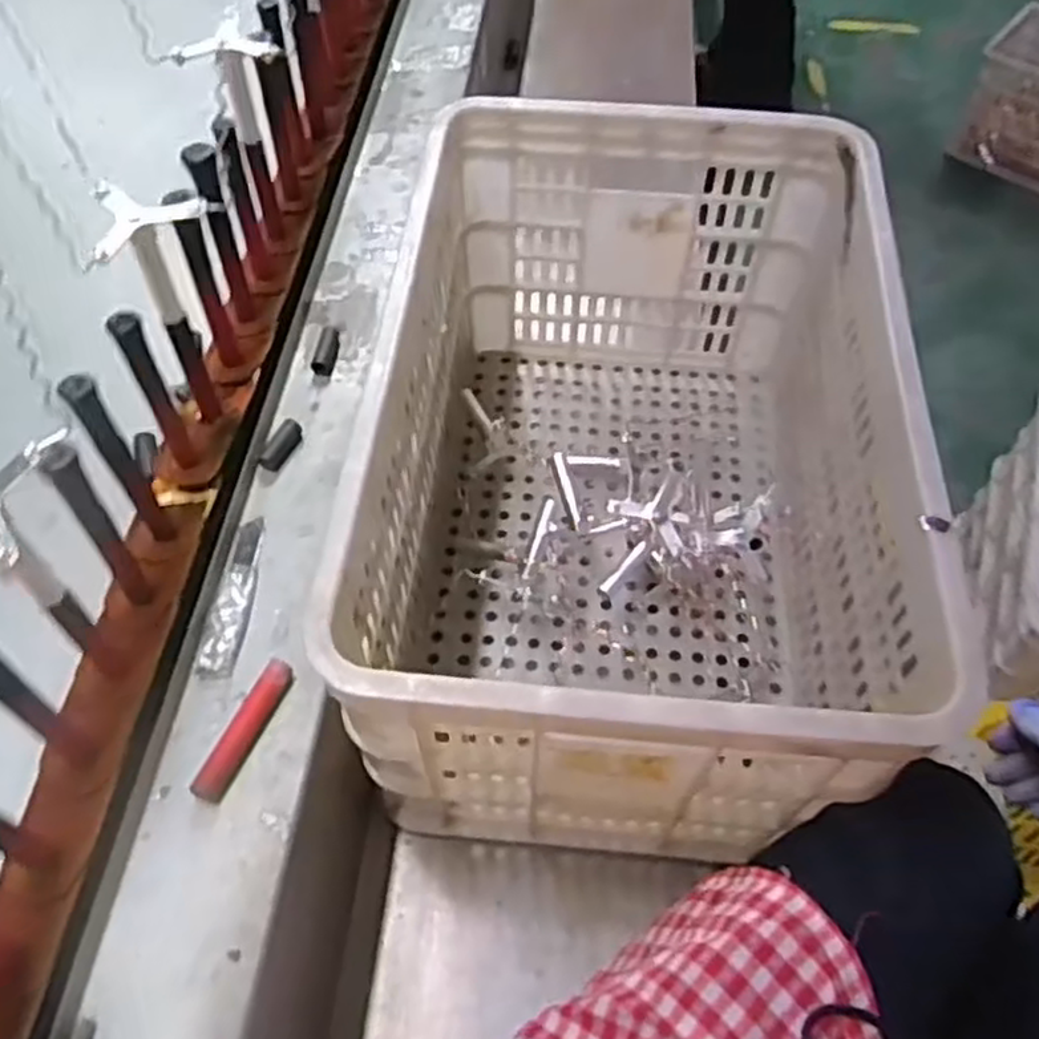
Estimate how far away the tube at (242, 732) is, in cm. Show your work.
Endpoints: (285, 662), (201, 799)
Physical size ≈ 9.9 cm
Size in pixels = √((285 - 201)² + (799 - 662)²) = 161 px
Focal length ≈ 890 px
Distance = focal length × physical size / size in pixels = 890 × 9.9 / 161 = 54.7 cm
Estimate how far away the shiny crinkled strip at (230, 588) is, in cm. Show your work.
Endpoints: (256, 518), (210, 679)
Physical size ≈ 11.3 cm
Size in pixels = √((256 - 210)² + (679 - 518)²) = 167 px
Distance = focal length × physical size / size in pixels = 890 × 11.3 / 167 = 60.2 cm
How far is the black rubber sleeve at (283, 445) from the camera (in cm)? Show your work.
Endpoints: (299, 423), (262, 468)
Physical size ≈ 4.4 cm
Size in pixels = √((299 - 262)² + (468 - 423)²) = 58 px
Distance = focal length × physical size / size in pixels = 890 × 4.4 / 58 = 67.5 cm
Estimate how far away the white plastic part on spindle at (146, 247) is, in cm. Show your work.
Endpoints: (189, 198), (168, 326)
Physical size ≈ 8.2 cm
Size in pixels = √((189 - 168)² + (326 - 198)²) = 130 px
Distance = focal length × physical size / size in pixels = 890 × 8.2 / 130 = 56.1 cm
